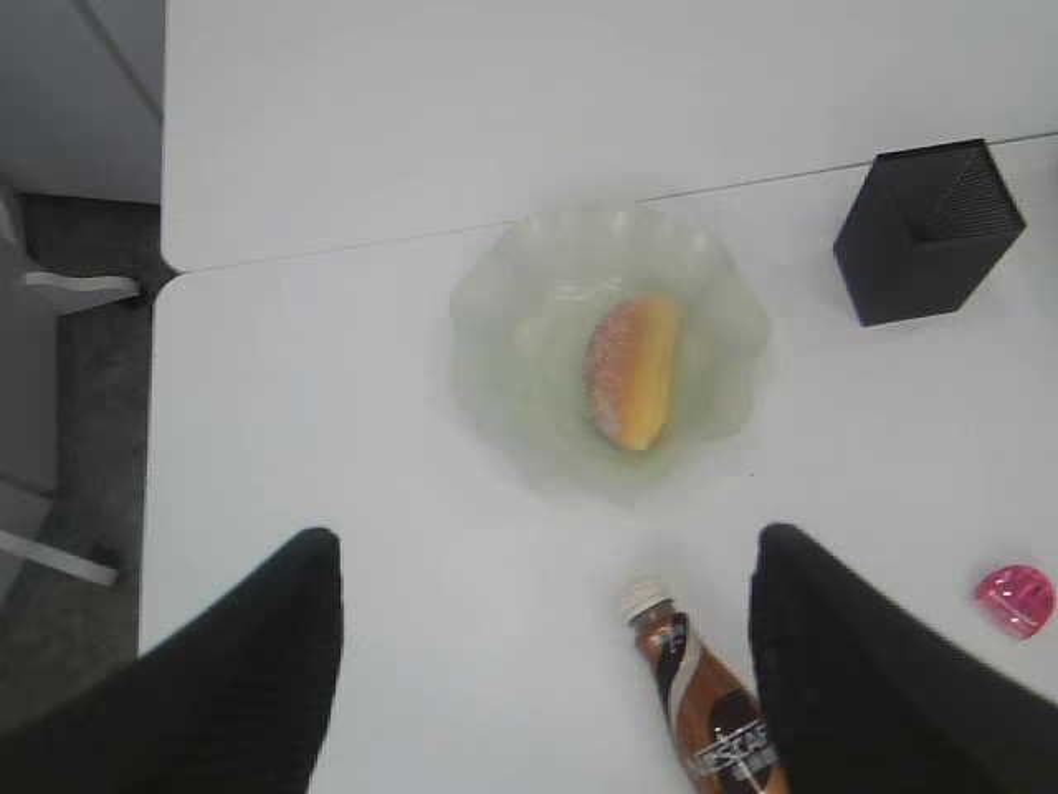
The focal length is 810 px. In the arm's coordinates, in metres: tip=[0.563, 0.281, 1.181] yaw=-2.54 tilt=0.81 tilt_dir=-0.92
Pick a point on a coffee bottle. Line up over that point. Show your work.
Coffee bottle: pixel (718, 728)
Going straight down, the gripper lands at: (572, 714)
Gap right in the image ≈ 0.080 m
Gap up in the image ≈ -0.009 m
Image right, in the arm's axes = (cos(yaw), sin(yaw)) = (cos(-2.54), sin(-2.54)) = (-0.824, -0.566)
Image up, in the arm's axes = (-sin(yaw), cos(yaw)) = (0.566, -0.824)
Move = gap right × image right + gap up × image up = 0.080 × (-0.824, -0.566) + (-0.009) × (0.566, -0.824) = (-0.071, -0.038) m
Goal = tip + move = (0.563, 0.281) + (-0.071, -0.038) = (0.492, 0.243) m
Length of the move = √((-0.071)² + (-0.038)²) = 0.081 m
Lined up already (within 0.02 m)? 0.081 ≥ 0.02, so no
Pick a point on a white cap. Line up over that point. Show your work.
White cap: pixel (645, 594)
Going straight down, the gripper lands at: (572, 714)
Gap right in the image ≈ 0.046 m
Gap up in the image ≈ 0.065 m
Image right, in the arm's axes = (cos(yaw), sin(yaw)) = (cos(-2.54), sin(-2.54)) = (-0.824, -0.566)
Image up, in the arm's axes = (-sin(yaw), cos(yaw)) = (0.566, -0.824)
Move = gap right × image right + gap up × image up = 0.046 × (-0.824, -0.566) + 0.065 × (0.566, -0.824) = (-0.001, -0.080) m
Goal = tip + move = (0.563, 0.281) + (-0.001, -0.080) = (0.562, 0.201) m
Length of the move = √((-0.001)² + (-0.080)²) = 0.080 m
Lined up already (within 0.02 m)? 0.080 ≥ 0.02, so no
